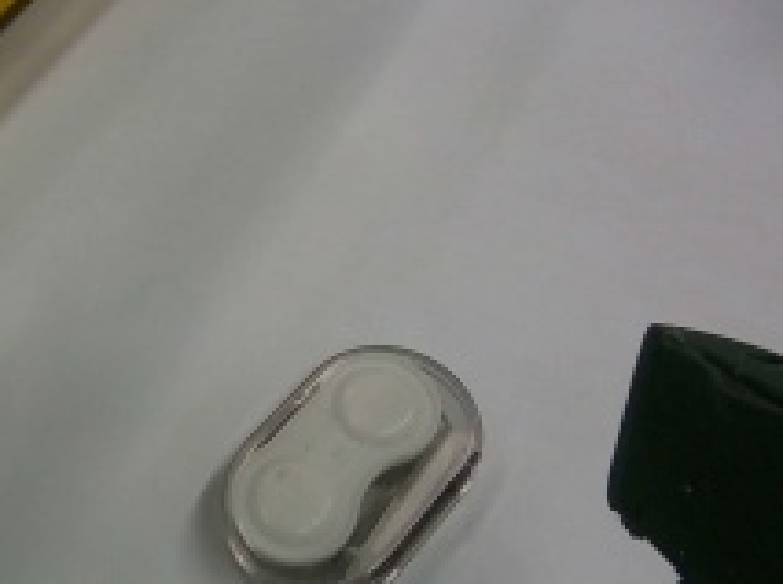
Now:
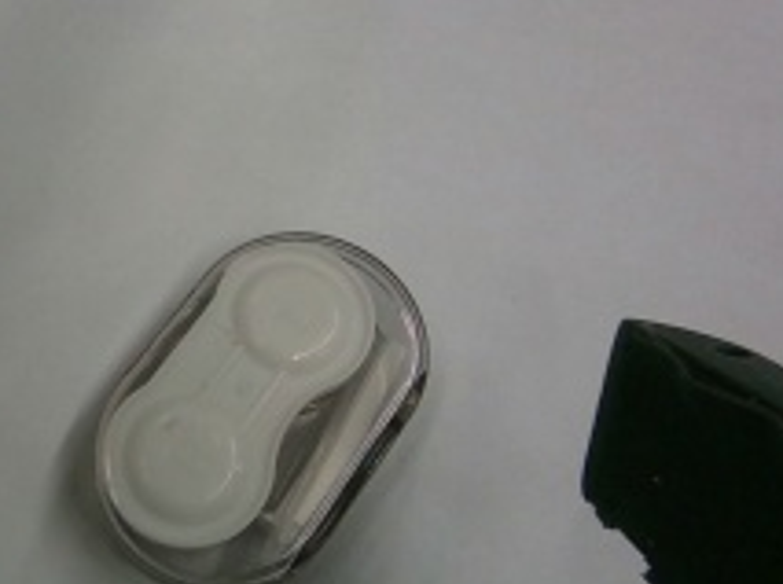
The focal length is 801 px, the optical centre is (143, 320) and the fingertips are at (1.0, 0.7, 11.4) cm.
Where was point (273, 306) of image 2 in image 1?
[363, 397]
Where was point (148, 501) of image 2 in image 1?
[263, 528]
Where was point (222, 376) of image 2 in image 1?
[322, 443]
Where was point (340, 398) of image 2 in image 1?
[412, 470]
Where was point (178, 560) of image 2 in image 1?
[282, 574]
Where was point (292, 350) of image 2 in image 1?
[376, 429]
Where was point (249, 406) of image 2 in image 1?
[341, 465]
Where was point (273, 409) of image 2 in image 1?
[359, 469]
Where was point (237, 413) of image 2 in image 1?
[331, 470]
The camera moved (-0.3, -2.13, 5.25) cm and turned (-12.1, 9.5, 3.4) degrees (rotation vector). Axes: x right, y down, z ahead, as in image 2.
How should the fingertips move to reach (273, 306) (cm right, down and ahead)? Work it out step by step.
Same point in image 1: (363, 397)
Lens distortion: small
With the camera's turn undone = (363, 397) rotated by (12.1, -9.5, -3.4) degrees = (224, 218)
Shift in y = 218 - 306 = -88 px
Pixels from centre = 218 - 320 = -102 px
Depth = (focal length * move down - pixels from centre * move ahead) / shift = (801 * (-2.13) - (-102) * 5.25) / (-88) = (-1706.13 - (-535.5)) / (-88) = -1170.63 / (-88) = 13.3 cm
Right of the camera = (x - centre x) * depth / focal length = (273 - 143) * 13.3 / 801 = 2.2 cm
Down from the camera = (y - centre y) * depth / focal length = (306 - 320) * 13.3 / 801 = -0.2 cm
Offset = (right, down, depth) - fingertips = (2.2, -0.2, 13.3) - (1.0, 0.7, 11.4) = (1.2, -0.9, 1.9) cm
Between the fingers? no
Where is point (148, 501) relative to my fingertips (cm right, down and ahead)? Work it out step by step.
Same point in image 1: (263, 528)
Lens distortion: small
With the camera's turn undone = (263, 528) rotated by (12.1, -9.5, -3.4) degrees = (134, 350)
Shift in y = 350 - 501 = -151 px
Pixels from centre = 350 - 320 = 30 px
Depth = (focal length * move down - pixels from centre * move ahead) / shift = (801 * (-2.13) - 30 * 5.25) / (-151) = (-1706.13 - 157.5) / (-151) = -1863.63 / (-151) = 12.3 cm
Right of the camera = (x - centre x) * depth / focal length = (148 - 143) * 12.3 / 801 = 0.1 cm
Down from the camera = (y - centre y) * depth / focal length = (501 - 320) * 12.3 / 801 = 2.8 cm
Offset = (right, down, depth) - fingertips = (0.1, 2.8, 12.3) - (1.0, 0.7, 11.4) = (-0.9, 2.1, 0.9) cm
Between the fingers? no
